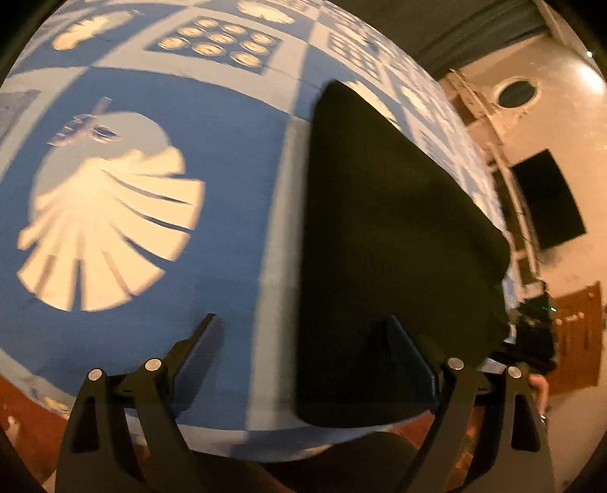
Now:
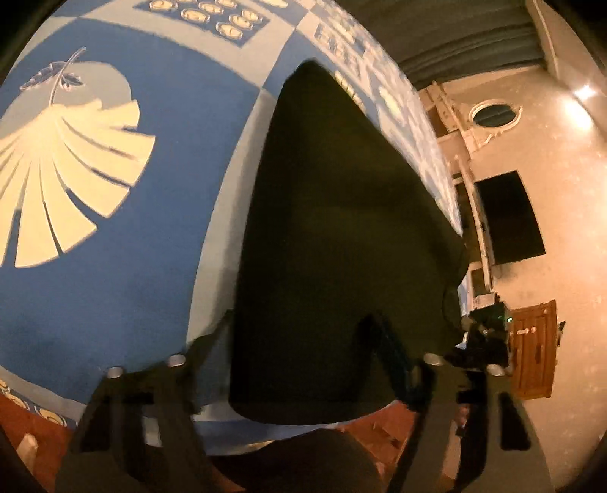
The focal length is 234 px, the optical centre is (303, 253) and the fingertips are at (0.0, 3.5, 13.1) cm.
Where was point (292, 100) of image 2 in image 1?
[320, 123]
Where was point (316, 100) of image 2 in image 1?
[343, 119]
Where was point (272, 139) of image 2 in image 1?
[308, 165]
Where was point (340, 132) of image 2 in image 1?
[372, 145]
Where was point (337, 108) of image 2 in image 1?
[364, 124]
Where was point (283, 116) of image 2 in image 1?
[315, 141]
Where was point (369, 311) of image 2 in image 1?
[408, 317]
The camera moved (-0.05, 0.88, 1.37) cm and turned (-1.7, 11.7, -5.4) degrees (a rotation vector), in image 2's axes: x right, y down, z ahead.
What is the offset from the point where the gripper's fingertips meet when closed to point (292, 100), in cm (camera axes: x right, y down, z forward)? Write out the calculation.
Same point in image 1: (320, 123)
Lens distortion: too large to triangulate
Estimated depth: about 14.7 cm
Right of the camera: about -0.8 cm
Down from the camera: about -11.4 cm
Offset = (right, down, depth) - fingertips = (-0.8, -11.4, 14.7) - (0.0, 3.5, 13.1) = (-0.8, -14.9, 1.6) cm
Between the fingers? no
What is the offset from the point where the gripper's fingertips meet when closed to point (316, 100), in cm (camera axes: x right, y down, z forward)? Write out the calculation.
Same point in image 1: (343, 119)
Lens distortion: too large to triangulate
Estimated depth: about 15.0 cm
Right of the camera: about 1.0 cm
Down from the camera: about -11.7 cm
Offset = (right, down, depth) - fingertips = (1.0, -11.7, 15.0) - (0.0, 3.5, 13.1) = (1.0, -15.2, 1.9) cm
Between the fingers? no
